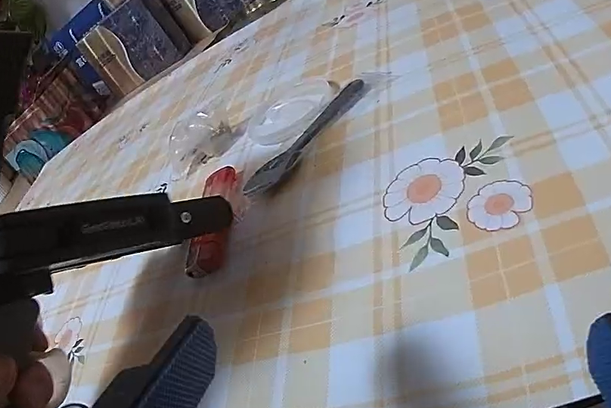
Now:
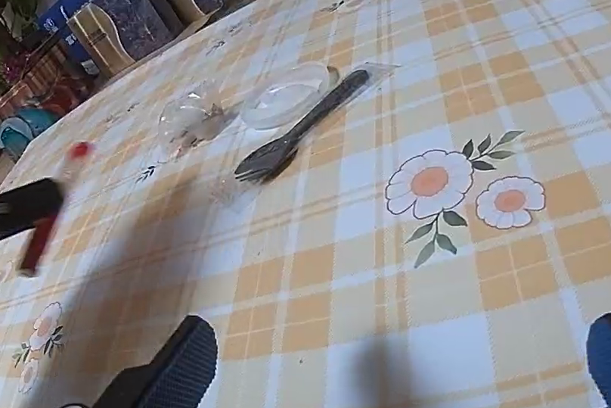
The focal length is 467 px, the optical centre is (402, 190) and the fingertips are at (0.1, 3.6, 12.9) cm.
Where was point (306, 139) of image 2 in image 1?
[308, 152]
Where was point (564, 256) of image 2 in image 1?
[549, 255]
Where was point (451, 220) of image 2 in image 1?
[443, 225]
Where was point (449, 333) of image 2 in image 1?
[441, 331]
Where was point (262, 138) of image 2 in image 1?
[267, 153]
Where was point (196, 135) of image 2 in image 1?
[206, 152]
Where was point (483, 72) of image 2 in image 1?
[476, 80]
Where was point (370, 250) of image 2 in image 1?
[368, 256]
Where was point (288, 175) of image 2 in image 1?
[292, 187]
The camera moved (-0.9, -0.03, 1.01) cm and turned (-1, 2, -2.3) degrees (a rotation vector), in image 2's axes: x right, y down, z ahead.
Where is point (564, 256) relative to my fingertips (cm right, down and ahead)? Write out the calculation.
Match in image 1: (549, 255)
Lens distortion: small
Corrected for the turn = (549, 255) rotated by (1, -2, 2.3) degrees = (528, 252)
Disparity in x = 528 - 564 = -36 px
Pixels from centre = 528 - 402 = 126 px
Depth = (focal length · move right - pixels from centre · move ahead) / disparity = (467 · (-0.9) - 126 · 1.01) / (-36) = (-420.3 - 127.26) / (-36) = -547.56 / (-36) = 15.2 cm
Right of the camera ≈ 5.5 cm
Down from the camera ≈ 2.3 cm
From the fingertips = (right, down, depth) - fingertips = (5.5, 2.3, 15.2) - (0.1, 3.6, 12.9) = (5.4, -1.3, 2.3) cm
Between the fingers? no
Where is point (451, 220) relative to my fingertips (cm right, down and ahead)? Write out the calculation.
Match in image 1: (443, 225)
Lens distortion: small
Corrected for the turn = (443, 225) rotated by (1, -2, 2.3) degrees = (425, 218)
Disparity in x = 425 - 451 = -26 px
Pixels from centre = 425 - 402 = 23 px
Depth = (focal length · move right - pixels from centre · move ahead) / disparity = (467 · (-0.9) - 23 · 1.01) / (-26) = (-420.3 - 23.23) / (-26) = -443.53 / (-26) = 17.1 cm
Right of the camera = (x - centre x) · depth / focal length = (451 - 402) · 17.1 / 467 = 1.8 cm
Down from the camera = (y - centre y) · depth / focal length = (220 - 190) · 17.1 / 467 = 1.1 cm
From the fingertips = (right, down, depth) - fingertips = (1.8, 1.1, 17.1) - (0.1, 3.6, 12.9) = (1.7, -2.5, 4.2) cm
Between the fingers? no
